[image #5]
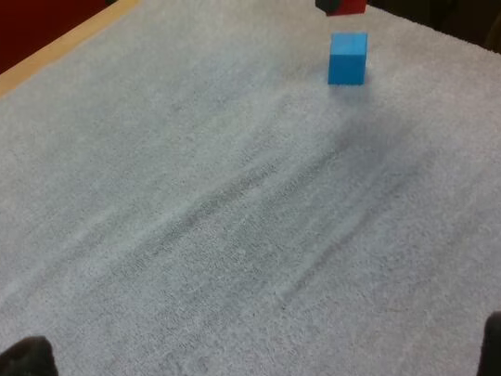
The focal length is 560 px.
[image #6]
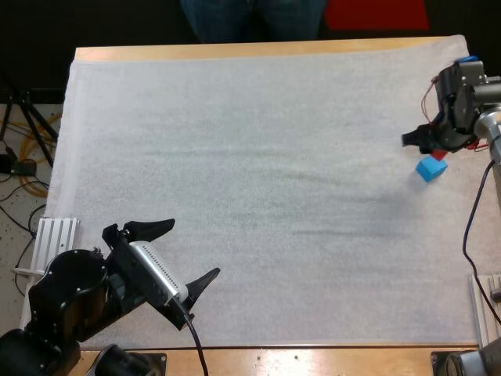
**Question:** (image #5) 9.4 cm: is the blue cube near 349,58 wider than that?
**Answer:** No

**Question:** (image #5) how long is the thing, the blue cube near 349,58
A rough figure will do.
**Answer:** About 6 cm, I think.

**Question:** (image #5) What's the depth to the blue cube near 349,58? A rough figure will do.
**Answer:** Looks like 61 cm.

